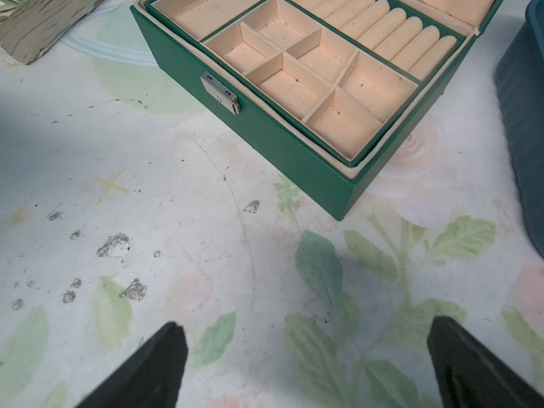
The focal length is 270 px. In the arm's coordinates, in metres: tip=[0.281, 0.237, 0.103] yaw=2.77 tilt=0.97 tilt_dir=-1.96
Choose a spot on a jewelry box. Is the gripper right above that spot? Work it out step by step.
Jewelry box: at (287, 151)
Going straight down, the gripper lands at: (299, 333)
Offset right in the image ≈ -0.009 m
Offset up in the image ≈ 0.107 m
Image right, in the arm's axes = (cos(yaw), sin(yaw)) = (cos(2.77), sin(2.77)) = (-0.932, 0.363)
Image up, in the arm's axes = (-sin(yaw), cos(yaw)) = (-0.363, -0.932)
Move = offset right × image right + offset up × image up = -0.009 × (-0.932, 0.363) + 0.107 × (-0.363, -0.932) = (-0.030, -0.103) m
New position = tip + move = (0.281, 0.237) + (-0.030, -0.103) = (0.251, 0.134) m
Length of the move = √((-0.030)² + (-0.103)²) = 0.107 m
Lined up (within 0.02 m)? 0.107 ≥ 0.02, so no
